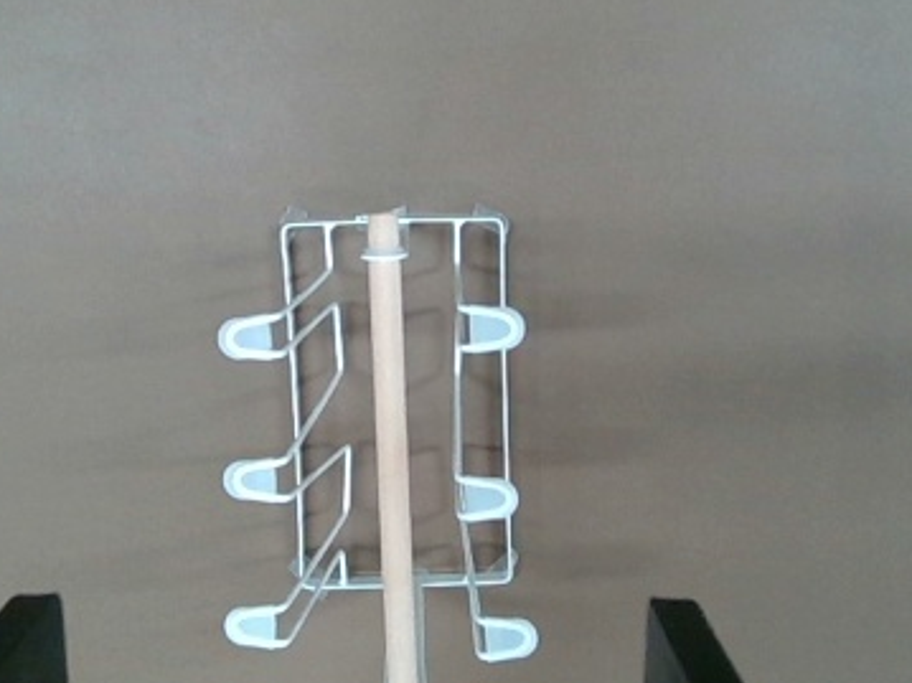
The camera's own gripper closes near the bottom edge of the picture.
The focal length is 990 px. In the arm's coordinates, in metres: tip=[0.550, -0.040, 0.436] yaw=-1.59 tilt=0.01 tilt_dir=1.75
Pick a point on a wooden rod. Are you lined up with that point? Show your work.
Wooden rod: pixel (384, 224)
Spot straight below the gripper: (399, 375)
Offset right in the image: about -0.004 m
Offset up in the image: about 0.065 m
Image right, in the arm's axes = (cos(yaw), sin(yaw)) = (cos(-1.59), sin(-1.59)) = (-0.019, -1.000)
Image up, in the arm's axes = (-sin(yaw), cos(yaw)) = (1.000, -0.019)
Move = offset right * image right + offset up * image up = -0.004 * (-0.019, -1.000) + 0.065 * (1.000, -0.019) = (0.065, 0.003) m
Goal = tip + move = (0.550, -0.040) + (0.065, 0.003) = (0.615, -0.037) m
Length of the move = sqrt(0.065^2 + 0.003^2) = 0.065 m
Lined up (within 0.02 m)? 0.065 >= 0.02, so no
